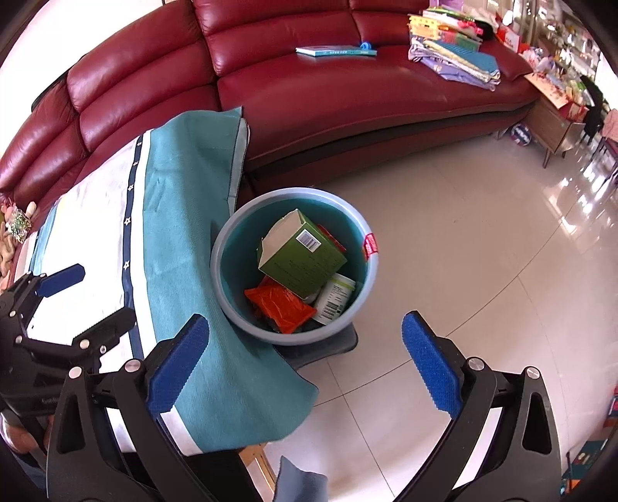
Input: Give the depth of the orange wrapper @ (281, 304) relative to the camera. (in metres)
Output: 0.374 metres.
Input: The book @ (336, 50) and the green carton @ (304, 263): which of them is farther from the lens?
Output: The book.
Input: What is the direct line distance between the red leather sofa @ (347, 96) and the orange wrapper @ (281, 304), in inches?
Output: 22.4 inches.
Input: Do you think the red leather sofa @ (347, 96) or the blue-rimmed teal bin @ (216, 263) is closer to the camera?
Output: The blue-rimmed teal bin.
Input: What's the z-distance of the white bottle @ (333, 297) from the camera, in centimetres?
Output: 38.6 centimetres.
